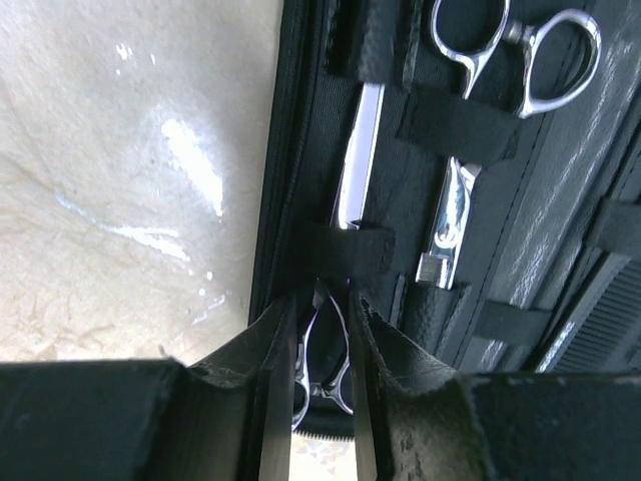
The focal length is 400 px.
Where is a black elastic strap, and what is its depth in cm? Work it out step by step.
Pixel: (471, 130)
Endpoints: (452, 156), (469, 100)
Size in pixels = √((469 - 452)² + (156 - 100)²) = 59 px
Real size ≈ 1.7 cm
Distance from the camera = focal length × real size / size in pixels = 400 × 1.7 / 59 = 11.5 cm
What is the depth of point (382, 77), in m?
0.115
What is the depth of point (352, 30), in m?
0.111
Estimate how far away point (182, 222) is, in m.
0.138
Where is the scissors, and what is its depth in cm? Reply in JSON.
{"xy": [437, 263], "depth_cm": 14.2}
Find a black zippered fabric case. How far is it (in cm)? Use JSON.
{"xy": [537, 245], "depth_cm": 14.8}
